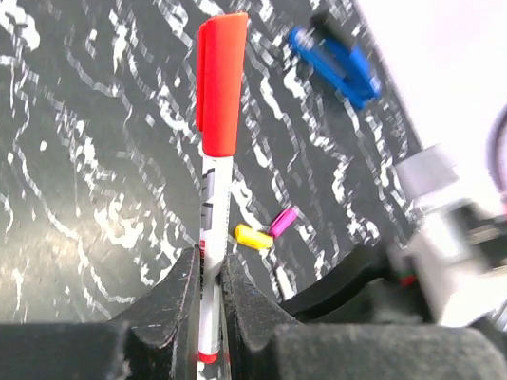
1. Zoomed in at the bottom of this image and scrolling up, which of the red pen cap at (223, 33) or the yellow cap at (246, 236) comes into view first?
The yellow cap.
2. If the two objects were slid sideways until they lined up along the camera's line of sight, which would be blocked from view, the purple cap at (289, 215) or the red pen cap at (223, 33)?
The purple cap.
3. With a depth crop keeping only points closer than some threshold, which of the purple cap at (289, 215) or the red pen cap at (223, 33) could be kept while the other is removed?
The red pen cap.
